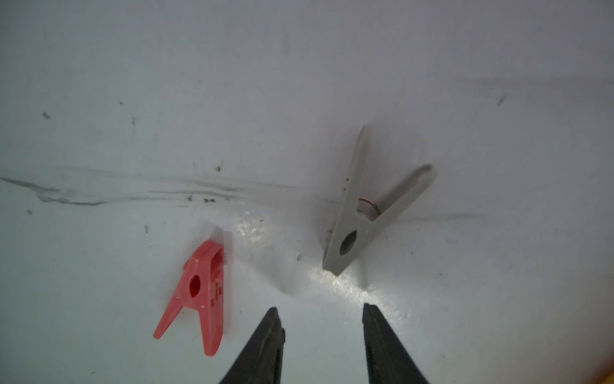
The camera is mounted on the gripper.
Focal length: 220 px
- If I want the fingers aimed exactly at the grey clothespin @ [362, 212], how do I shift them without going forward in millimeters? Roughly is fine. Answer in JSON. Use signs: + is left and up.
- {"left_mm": -20, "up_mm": 41}
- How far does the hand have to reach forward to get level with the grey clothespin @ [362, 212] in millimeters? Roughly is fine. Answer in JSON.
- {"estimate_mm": 13}
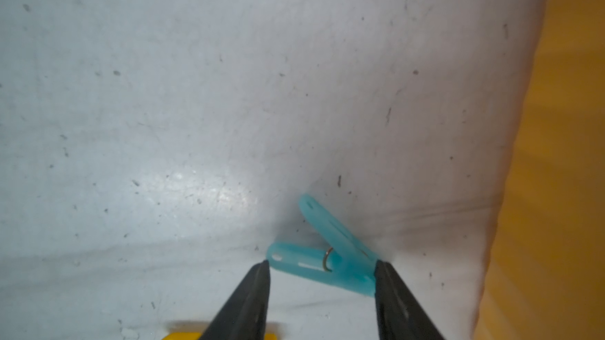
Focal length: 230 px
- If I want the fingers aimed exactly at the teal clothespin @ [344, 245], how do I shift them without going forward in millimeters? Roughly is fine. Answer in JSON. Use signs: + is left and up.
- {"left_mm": -8, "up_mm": 5}
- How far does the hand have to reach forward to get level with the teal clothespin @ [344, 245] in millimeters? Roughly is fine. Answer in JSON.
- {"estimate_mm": 10}
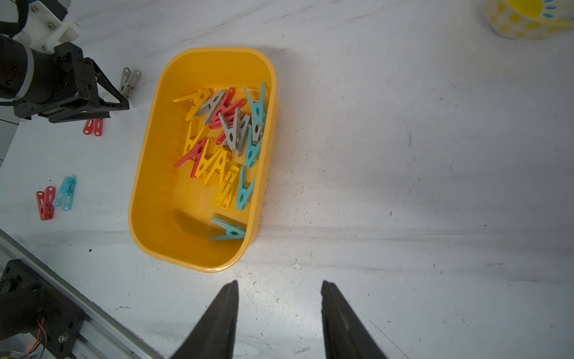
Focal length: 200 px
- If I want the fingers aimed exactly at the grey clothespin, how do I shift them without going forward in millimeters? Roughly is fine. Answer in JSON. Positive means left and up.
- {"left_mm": 281, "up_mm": 76}
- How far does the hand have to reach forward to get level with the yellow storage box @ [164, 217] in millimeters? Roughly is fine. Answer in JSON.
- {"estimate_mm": 175}
